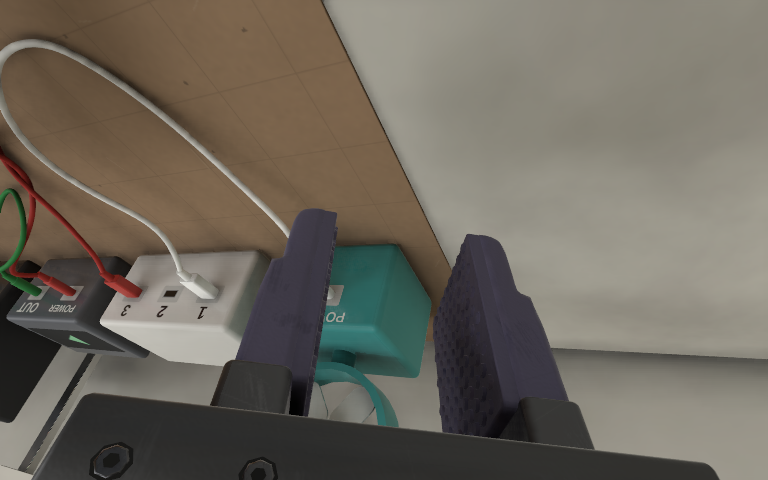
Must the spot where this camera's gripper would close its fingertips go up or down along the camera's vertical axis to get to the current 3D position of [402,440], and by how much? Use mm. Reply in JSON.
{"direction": "down", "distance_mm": 19}

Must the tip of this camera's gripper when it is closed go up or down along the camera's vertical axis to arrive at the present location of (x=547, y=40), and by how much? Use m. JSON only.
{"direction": "up", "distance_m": 0.090}

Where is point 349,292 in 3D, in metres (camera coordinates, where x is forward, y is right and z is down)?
(0.307, -0.024, 0.036)

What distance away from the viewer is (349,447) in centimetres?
6.2

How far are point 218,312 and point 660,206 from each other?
0.304 metres

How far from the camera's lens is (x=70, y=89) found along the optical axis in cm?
26.2

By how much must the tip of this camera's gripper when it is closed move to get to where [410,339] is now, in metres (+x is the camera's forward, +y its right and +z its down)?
(0.201, 0.018, 0.064)

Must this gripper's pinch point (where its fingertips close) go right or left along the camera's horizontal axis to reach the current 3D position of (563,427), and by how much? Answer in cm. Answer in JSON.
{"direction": "right", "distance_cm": 2.9}

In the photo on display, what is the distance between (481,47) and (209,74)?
5.41 inches

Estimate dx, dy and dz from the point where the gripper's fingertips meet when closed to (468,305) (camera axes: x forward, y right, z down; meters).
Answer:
(-0.022, 0.019, 0.006)

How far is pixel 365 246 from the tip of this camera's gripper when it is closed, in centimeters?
19.7

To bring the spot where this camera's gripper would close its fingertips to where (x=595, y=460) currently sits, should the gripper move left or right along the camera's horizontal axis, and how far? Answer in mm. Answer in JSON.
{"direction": "right", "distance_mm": 30}

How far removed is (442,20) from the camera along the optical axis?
0.182 m

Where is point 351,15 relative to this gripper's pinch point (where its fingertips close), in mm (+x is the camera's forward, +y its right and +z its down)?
(58, -15, -105)

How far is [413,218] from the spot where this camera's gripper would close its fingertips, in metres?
0.165

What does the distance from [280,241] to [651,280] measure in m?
0.269

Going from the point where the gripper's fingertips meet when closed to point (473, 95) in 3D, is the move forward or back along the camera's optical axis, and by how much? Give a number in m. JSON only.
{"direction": "forward", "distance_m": 0.078}

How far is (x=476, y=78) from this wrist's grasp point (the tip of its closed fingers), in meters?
0.115

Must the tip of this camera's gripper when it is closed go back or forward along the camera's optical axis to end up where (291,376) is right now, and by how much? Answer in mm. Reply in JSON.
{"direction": "back", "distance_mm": 55}

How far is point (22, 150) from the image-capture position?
1.074 ft
